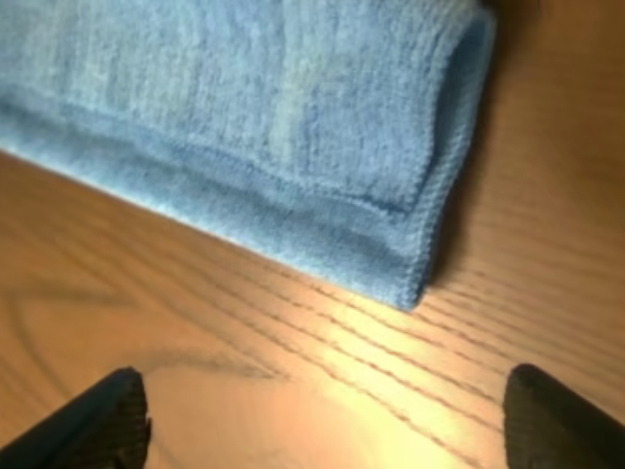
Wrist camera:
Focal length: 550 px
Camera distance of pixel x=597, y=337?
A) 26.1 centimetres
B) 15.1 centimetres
B
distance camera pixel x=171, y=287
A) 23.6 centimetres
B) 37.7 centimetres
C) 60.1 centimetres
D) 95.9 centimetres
A
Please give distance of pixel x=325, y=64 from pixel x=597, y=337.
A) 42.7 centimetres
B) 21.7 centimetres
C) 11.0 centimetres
C
